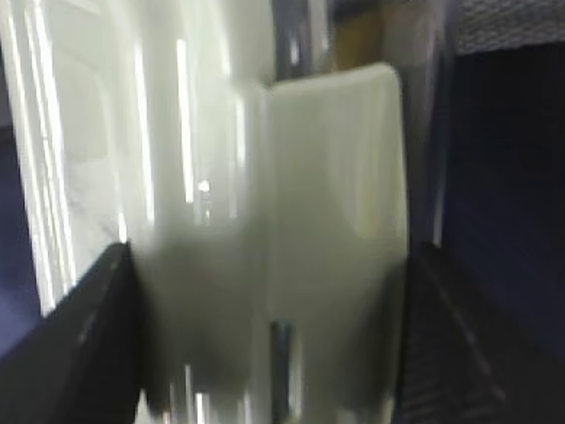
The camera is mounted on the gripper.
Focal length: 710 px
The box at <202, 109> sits nine centimetres from the camera.
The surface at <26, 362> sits eight centimetres from the camera.
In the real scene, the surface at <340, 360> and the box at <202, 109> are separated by four centimetres, point to point.
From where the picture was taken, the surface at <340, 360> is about ten centimetres away.
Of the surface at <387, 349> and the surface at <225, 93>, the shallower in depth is the surface at <225, 93>.
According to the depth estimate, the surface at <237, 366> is ten centimetres from the camera.
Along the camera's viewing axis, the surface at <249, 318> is ten centimetres out.
